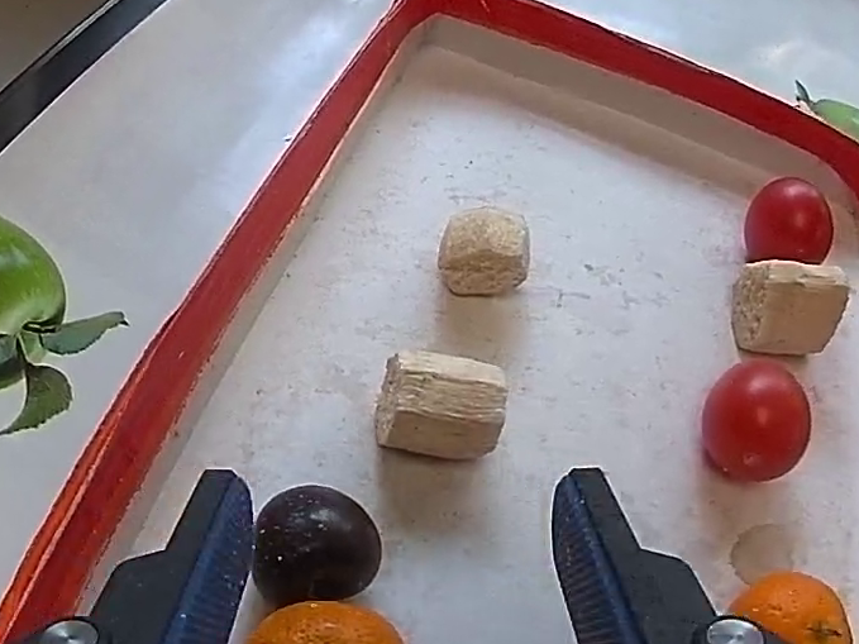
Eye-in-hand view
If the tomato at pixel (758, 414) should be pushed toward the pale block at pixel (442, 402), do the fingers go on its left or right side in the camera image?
right
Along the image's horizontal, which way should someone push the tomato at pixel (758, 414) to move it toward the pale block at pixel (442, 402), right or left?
left
